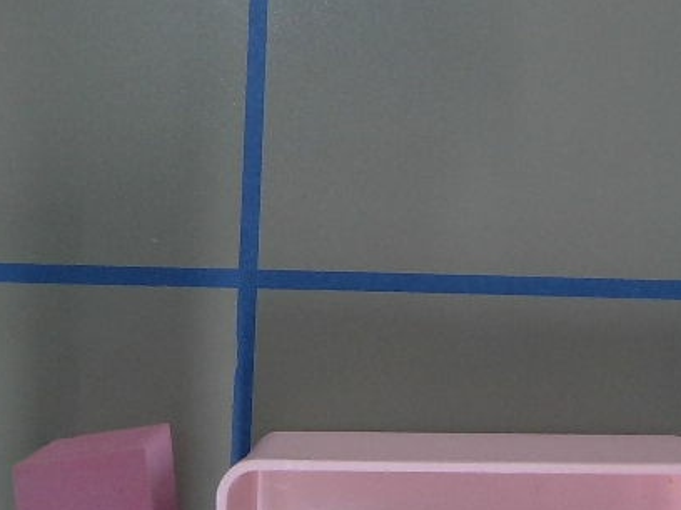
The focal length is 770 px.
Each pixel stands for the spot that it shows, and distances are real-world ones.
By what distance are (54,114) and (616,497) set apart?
1.177ft

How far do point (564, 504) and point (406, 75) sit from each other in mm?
240

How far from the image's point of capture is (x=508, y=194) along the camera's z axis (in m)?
0.418

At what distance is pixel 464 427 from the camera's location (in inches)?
16.30

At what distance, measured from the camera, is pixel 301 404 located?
0.411 meters

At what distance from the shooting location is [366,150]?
1.360 feet

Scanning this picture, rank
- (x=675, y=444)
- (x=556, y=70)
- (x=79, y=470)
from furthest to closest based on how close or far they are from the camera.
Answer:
1. (x=556, y=70)
2. (x=675, y=444)
3. (x=79, y=470)

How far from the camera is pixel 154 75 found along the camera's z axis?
1.341 feet

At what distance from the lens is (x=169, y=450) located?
40.0 cm

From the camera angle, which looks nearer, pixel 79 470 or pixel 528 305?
pixel 79 470

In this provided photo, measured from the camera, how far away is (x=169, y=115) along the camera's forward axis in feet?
1.342

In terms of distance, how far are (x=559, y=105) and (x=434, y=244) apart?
102mm

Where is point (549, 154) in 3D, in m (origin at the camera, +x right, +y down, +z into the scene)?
(0.113, -0.055, 0.420)

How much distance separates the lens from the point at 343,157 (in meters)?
0.414

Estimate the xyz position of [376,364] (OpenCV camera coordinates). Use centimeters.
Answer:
(1.9, 5.7, 41.3)

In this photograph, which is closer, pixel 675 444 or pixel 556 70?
pixel 675 444

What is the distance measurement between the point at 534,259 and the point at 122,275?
0.722 ft

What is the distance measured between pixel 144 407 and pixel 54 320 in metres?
0.066

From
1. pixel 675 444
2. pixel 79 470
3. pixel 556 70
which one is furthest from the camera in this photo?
pixel 556 70

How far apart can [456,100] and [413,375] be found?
5.89 inches

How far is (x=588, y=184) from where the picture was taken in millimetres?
421

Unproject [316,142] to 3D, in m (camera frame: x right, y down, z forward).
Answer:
(-0.013, -0.061, 0.413)

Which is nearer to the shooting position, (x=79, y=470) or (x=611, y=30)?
(x=79, y=470)
